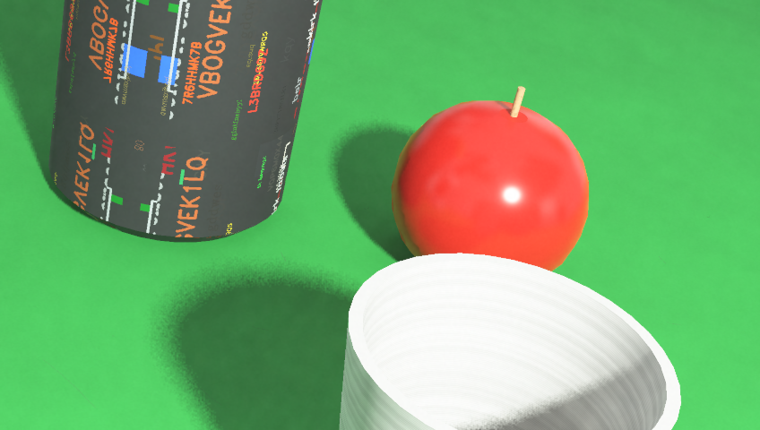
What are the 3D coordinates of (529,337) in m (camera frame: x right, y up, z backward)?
(0.035, -0.029, -0.305)

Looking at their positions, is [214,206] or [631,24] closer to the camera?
[214,206]

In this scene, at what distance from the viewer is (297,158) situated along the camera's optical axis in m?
0.495

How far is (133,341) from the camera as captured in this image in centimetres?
37.7

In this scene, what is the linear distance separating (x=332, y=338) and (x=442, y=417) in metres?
0.092

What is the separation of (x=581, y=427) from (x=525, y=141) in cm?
13.3

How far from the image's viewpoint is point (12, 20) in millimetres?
546

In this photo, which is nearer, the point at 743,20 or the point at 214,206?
the point at 214,206

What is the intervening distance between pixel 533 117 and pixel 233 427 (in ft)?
0.482

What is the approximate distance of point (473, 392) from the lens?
312 millimetres

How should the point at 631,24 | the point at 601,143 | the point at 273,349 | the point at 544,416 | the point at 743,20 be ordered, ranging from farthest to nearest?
1. the point at 743,20
2. the point at 631,24
3. the point at 601,143
4. the point at 273,349
5. the point at 544,416

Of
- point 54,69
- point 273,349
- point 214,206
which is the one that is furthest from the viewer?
point 54,69

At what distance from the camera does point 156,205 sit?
0.412m

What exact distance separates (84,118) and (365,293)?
0.166 metres

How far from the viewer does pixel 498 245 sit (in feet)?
1.337

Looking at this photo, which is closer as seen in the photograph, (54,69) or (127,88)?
(127,88)

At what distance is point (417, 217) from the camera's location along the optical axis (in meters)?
0.416

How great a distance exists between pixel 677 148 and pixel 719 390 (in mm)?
183

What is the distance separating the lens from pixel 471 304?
30.3 cm

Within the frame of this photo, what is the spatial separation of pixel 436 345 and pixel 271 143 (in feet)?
0.446

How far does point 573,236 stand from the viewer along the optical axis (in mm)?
422

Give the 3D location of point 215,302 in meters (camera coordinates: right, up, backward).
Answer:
(-0.052, -0.027, -0.403)

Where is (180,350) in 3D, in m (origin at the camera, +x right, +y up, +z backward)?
(-0.059, -0.040, -0.379)
